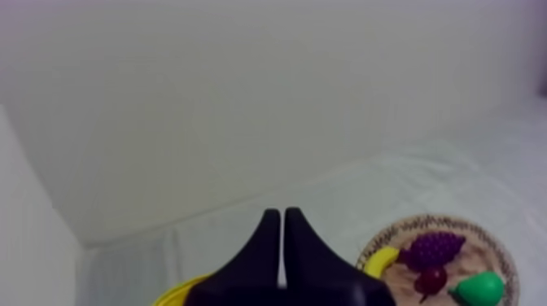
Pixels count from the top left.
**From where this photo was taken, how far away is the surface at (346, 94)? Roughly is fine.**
73 cm.

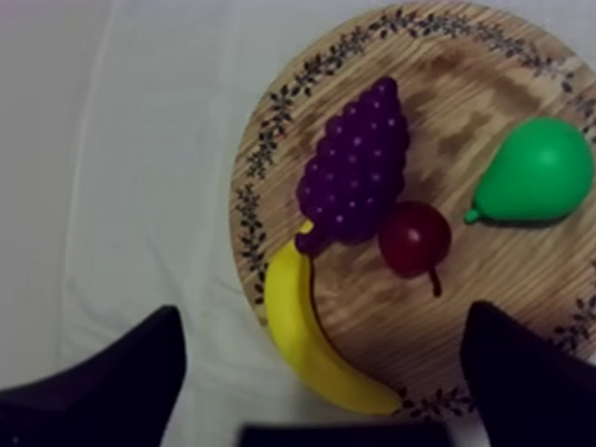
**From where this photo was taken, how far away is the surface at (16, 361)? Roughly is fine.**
46 cm.

